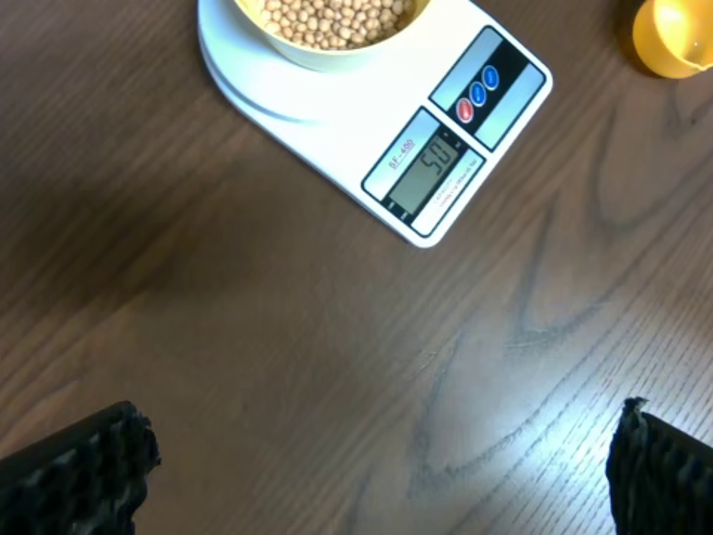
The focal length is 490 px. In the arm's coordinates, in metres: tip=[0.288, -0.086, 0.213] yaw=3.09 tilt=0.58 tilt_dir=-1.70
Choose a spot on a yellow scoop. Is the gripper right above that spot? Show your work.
Yellow scoop: pixel (687, 30)
Where the gripper would land: (365, 361)
Offset right in the image ≈ 0.222 m
Offset up in the image ≈ 0.232 m
Image right, in the arm's axes = (cos(yaw), sin(yaw)) = (cos(3.09), sin(3.09)) = (-0.999, 0.052)
Image up, in the arm's axes = (-sin(yaw), cos(yaw)) = (-0.052, -0.999)
Move = offset right × image right + offset up × image up = 0.222 × (-0.999, 0.052) + 0.232 × (-0.052, -0.999) = (-0.234, -0.220) m
Goal = tip + move = (0.288, -0.086) + (-0.234, -0.220) = (0.054, -0.306) m
Distance to move = √((-0.234)² + (-0.220)²) = 0.321 m
Lined up (within 0.02 m)? 0.321 ≥ 0.02, so no
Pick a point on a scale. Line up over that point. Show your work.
Scale: pixel (403, 125)
Where the gripper would land: (365, 361)
Offset right in the image ≈ 0.021 m
Offset up in the image ≈ 0.149 m
Image right, in the arm's axes = (cos(yaw), sin(yaw)) = (cos(3.09), sin(3.09)) = (-0.999, 0.052)
Image up, in the arm's axes = (-sin(yaw), cos(yaw)) = (-0.052, -0.999)
Move = offset right × image right + offset up × image up = 0.021 × (-0.999, 0.052) + 0.149 × (-0.052, -0.999) = (-0.029, -0.148) m
Goal = tip + move = (0.288, -0.086) + (-0.029, -0.148) = (0.259, -0.234) m
Distance to move = √((-0.029)² + (-0.148)²) = 0.151 m
Already lined up (within 0.02 m)? 0.151 ≥ 0.02, so no
